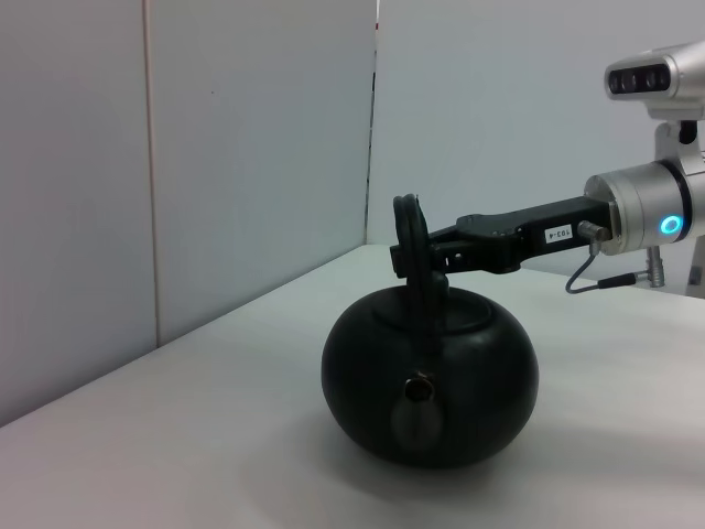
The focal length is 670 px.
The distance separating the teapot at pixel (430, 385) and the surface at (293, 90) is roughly 416 mm.
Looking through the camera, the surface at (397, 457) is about 393 mm away.
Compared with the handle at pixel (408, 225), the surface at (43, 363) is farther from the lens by 87 mm.
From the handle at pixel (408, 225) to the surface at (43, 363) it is 277 mm.
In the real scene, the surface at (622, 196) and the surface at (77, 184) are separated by 362 mm, point to point.
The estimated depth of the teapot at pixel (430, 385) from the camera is 368 mm.
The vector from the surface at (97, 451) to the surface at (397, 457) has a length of 187 mm.
